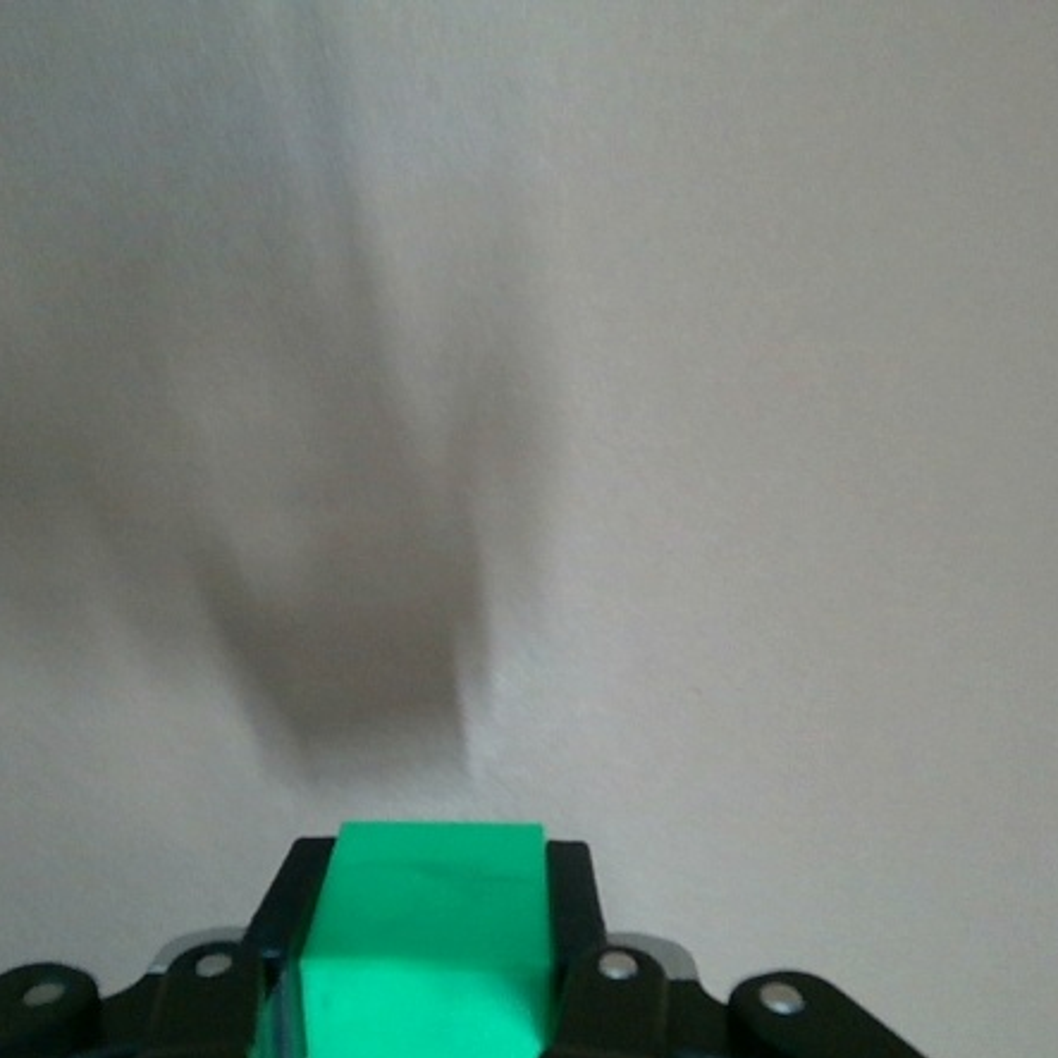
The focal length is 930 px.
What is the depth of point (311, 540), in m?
0.178
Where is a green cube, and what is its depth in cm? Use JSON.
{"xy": [426, 961], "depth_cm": 12.0}
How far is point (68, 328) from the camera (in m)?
0.160
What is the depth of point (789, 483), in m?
0.192
